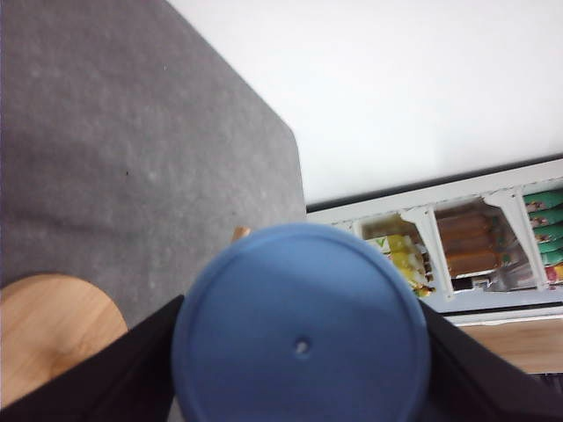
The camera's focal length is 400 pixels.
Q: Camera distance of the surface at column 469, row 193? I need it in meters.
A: 1.612 m
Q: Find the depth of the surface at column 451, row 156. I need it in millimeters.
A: 1377 mm
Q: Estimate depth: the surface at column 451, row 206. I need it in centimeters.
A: 171.4 cm
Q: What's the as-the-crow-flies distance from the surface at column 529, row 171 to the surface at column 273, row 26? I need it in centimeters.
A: 129.8 cm
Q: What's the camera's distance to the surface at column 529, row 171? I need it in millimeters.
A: 1547 mm
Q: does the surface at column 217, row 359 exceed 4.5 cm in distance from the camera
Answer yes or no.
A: Yes
